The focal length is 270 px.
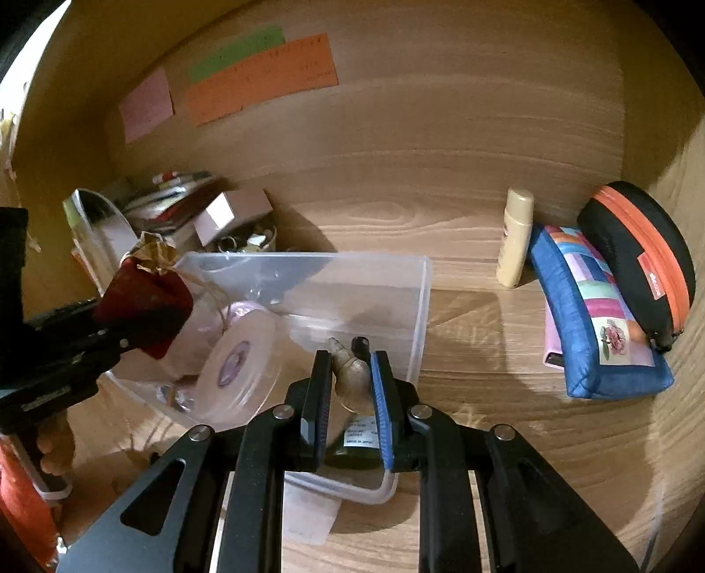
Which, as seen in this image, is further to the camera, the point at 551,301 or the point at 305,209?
the point at 305,209

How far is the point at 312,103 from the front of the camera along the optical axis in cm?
23.5

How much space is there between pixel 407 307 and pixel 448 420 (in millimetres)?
156

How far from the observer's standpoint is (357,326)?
25.4 centimetres

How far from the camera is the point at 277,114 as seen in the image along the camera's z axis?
25.0cm

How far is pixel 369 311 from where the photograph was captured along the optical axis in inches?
9.52

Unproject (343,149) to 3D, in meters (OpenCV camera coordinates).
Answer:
(-0.005, -0.154, 0.263)

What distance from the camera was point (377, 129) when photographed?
0.24 metres

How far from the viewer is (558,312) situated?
0.16 meters

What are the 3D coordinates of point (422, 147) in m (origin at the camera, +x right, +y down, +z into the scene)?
(0.075, -0.146, 0.240)

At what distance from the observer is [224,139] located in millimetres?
281

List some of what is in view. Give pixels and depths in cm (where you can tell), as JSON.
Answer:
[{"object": "white label", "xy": [361, 433], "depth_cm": 13.0}, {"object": "tabletop", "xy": [506, 375], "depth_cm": 18.3}, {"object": "cream lotion bottle", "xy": [515, 238], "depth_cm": 21.7}, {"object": "small brown spiral shell", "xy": [350, 375], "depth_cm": 12.3}, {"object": "clear tape roll", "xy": [240, 361]}, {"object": "pouch", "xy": [146, 303], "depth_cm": 12.5}]

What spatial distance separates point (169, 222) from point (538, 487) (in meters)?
0.36

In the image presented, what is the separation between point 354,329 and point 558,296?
0.18m

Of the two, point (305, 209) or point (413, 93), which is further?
point (305, 209)

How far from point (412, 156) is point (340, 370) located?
22.5cm

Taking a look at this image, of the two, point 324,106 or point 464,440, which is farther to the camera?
point 324,106

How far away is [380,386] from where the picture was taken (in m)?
0.10
